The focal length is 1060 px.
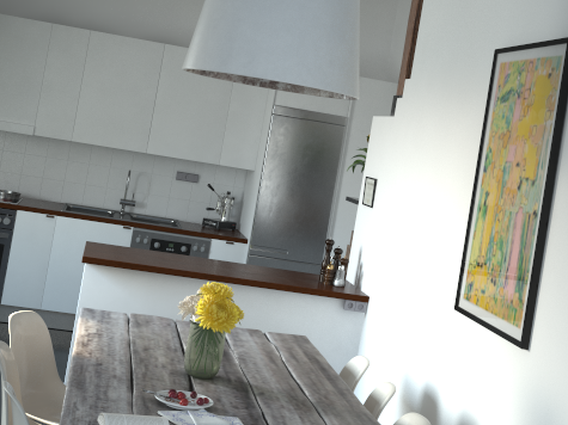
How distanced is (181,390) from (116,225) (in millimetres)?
4654

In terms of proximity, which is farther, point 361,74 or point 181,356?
point 361,74

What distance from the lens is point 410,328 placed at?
17.9ft

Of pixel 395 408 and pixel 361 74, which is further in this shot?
pixel 361 74

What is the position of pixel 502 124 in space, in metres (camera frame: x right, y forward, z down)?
(0.93, 4.47, -0.37)

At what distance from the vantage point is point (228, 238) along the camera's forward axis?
852 cm

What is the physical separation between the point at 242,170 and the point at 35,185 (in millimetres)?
1742

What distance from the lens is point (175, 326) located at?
16.9ft

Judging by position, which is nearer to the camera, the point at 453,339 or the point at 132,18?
the point at 453,339

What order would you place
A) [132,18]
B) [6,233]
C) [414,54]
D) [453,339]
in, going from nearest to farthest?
1. [453,339]
2. [414,54]
3. [6,233]
4. [132,18]

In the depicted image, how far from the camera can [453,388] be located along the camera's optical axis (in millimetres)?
4708

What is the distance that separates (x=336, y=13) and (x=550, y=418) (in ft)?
5.34

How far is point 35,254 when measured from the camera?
8.30 m

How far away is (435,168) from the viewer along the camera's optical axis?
17.8 ft

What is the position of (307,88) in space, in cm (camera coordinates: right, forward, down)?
(10, 441, -52)

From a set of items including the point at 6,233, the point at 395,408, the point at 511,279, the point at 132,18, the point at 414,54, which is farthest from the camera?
the point at 132,18

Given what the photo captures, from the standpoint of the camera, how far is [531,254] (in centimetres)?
400

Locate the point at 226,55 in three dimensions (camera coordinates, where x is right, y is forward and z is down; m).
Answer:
(-0.21, 3.81, -0.57)

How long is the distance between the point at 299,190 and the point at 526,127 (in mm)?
4422

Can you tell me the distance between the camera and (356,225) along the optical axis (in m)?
6.91

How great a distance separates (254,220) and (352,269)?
6.02 ft

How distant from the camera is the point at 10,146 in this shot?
8.92 meters

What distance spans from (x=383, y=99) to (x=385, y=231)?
2641 mm
